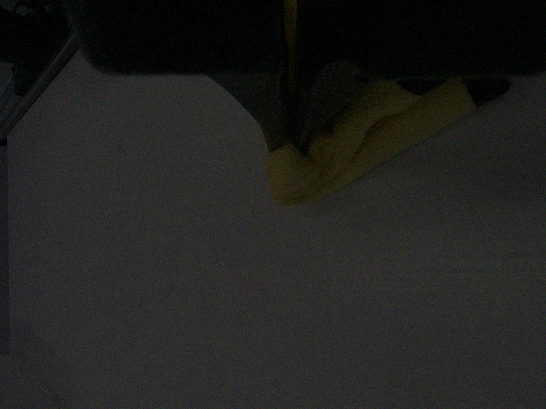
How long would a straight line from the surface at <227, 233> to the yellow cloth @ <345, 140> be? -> 9.3 cm.
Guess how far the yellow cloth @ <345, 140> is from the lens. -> 13.1 cm.
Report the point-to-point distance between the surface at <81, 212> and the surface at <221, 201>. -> 22.2 cm.
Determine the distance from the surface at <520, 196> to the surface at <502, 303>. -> 3.5 cm.
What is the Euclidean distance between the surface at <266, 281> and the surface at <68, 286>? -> 29.7 cm.
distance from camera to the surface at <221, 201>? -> 19.8 cm.
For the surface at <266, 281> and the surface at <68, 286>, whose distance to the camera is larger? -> The surface at <68, 286>.
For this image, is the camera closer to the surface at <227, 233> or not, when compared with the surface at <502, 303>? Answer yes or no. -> No.
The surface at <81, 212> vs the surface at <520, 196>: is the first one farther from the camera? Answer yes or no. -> Yes.
